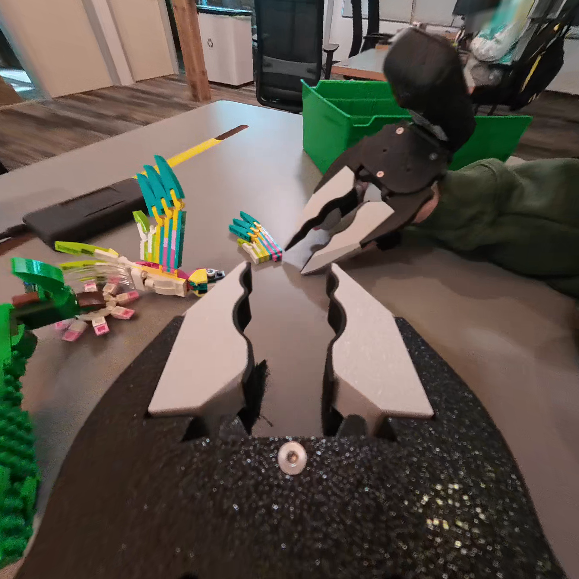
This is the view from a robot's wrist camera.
Input: Is point (243, 165) out past 7.6 inches from the camera?
Output: Yes
Input: depth check: point (215, 264) beyond point (506, 112)?
Output: No
Input: Between point (118, 128) and point (224, 48), which is at greater depth? Tell me briefly.
Output: It's point (224, 48).
Input: How far from point (506, 112) is point (215, 264)? Tell me briefly.
Output: Around 190.3 inches.
